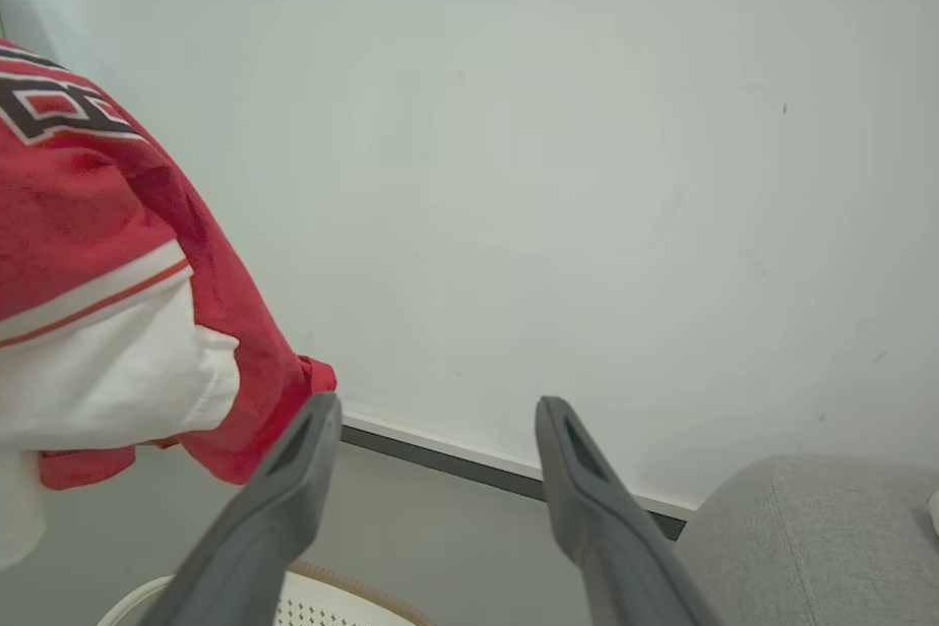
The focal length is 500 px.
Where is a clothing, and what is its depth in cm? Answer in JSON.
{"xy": [32, 314], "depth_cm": 17.4}
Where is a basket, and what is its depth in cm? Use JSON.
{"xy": [338, 616], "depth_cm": 51.1}
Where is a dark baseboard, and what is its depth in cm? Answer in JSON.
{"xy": [397, 448], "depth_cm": 88.5}
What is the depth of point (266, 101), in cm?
70.0
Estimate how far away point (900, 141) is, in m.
0.471
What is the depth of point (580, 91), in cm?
55.8
